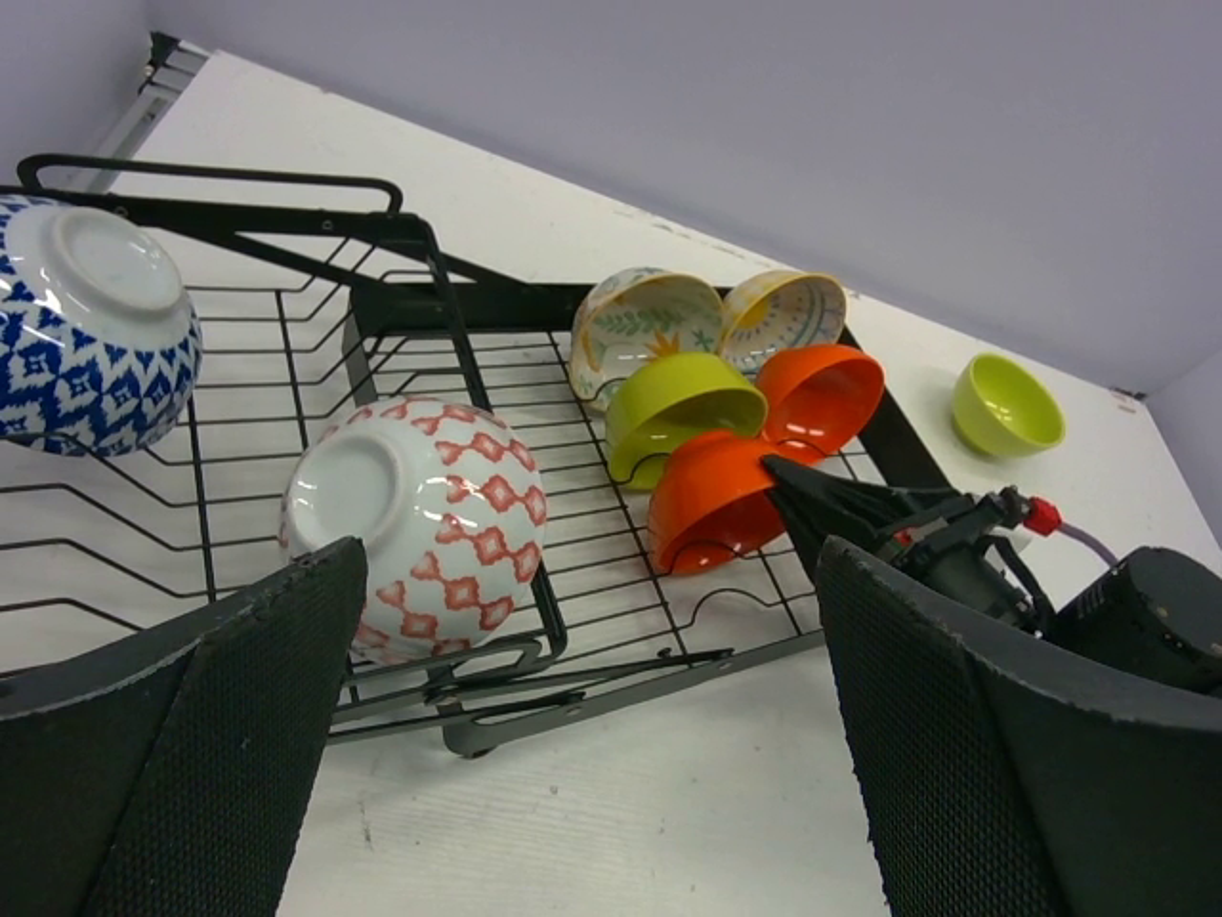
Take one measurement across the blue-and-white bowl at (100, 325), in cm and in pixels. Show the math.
Actual span ≈ 9.5 cm
Opposite edges: (101, 211), (101, 453)
Span in pixels = 453 - 211 = 242 px
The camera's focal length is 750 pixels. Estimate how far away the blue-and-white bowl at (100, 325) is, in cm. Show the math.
Distance = focal length * actual span / span in pixels = 750 * 9.5 / 242 = 29.4 cm
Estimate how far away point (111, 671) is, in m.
0.086
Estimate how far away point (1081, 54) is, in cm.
61.9
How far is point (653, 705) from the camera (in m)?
0.447
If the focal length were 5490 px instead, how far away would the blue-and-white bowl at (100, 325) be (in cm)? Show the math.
Distance = focal length * actual span / span in pixels = 5490 * 9.5 / 242 = 215.5 cm
